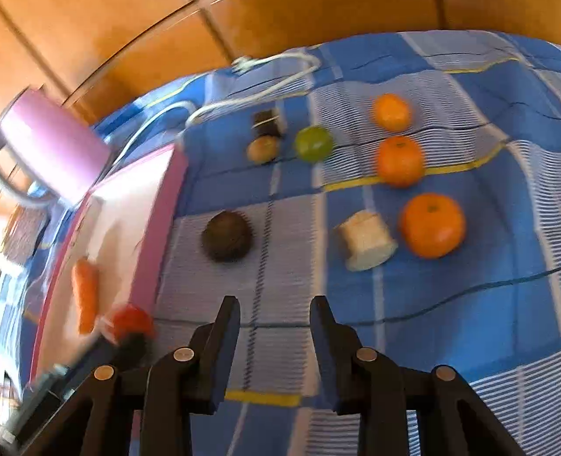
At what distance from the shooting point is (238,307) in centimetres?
11.2

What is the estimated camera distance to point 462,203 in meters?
0.158

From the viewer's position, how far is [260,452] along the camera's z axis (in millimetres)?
112

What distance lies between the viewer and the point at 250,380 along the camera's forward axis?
0.476ft

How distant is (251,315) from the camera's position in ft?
0.561

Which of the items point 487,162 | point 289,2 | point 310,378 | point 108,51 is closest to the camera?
point 310,378

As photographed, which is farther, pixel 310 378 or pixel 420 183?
pixel 420 183

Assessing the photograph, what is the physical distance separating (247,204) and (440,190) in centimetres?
15.8

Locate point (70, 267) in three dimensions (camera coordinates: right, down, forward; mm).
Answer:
(-273, 51, 271)

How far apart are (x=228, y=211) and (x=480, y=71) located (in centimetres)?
33.8

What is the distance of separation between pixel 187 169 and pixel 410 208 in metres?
0.244

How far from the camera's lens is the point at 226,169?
268 mm

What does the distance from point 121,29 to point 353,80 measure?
42.2 centimetres

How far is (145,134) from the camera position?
0.407 meters

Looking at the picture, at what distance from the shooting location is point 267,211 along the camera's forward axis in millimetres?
219

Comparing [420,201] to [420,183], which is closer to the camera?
[420,201]

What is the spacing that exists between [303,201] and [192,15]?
39.4cm

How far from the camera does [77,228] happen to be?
29.6 centimetres

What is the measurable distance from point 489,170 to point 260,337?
0.667 ft

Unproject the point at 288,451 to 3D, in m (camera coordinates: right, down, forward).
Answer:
(0.005, 0.120, 0.108)

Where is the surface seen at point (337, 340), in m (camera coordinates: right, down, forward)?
(0.020, 0.039, 0.086)

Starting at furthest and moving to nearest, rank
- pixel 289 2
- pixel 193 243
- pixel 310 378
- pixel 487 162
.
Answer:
pixel 289 2
pixel 193 243
pixel 487 162
pixel 310 378

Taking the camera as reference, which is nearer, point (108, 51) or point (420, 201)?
point (420, 201)
